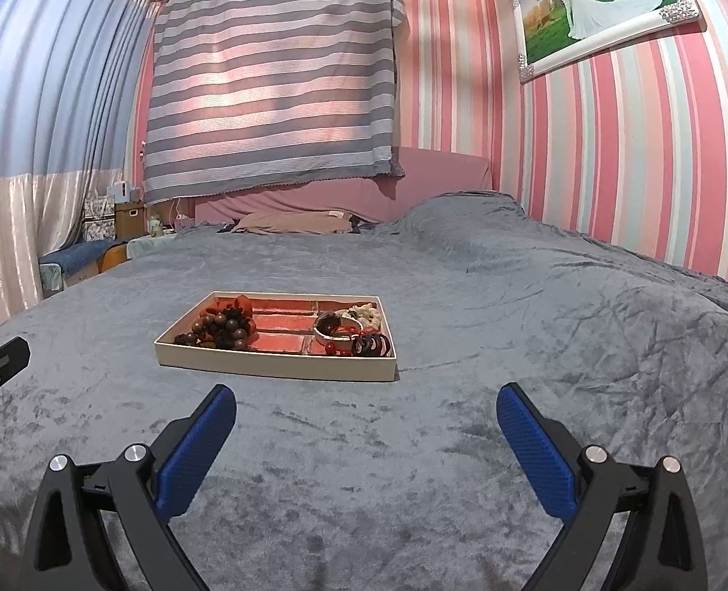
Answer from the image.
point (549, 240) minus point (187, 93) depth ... -69.2 cm
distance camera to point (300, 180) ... 187.3 cm
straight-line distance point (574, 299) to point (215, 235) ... 154.3 cm
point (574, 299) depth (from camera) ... 49.3 cm
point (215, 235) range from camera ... 148.2 cm
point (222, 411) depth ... 9.6 cm
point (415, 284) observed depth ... 81.6 cm
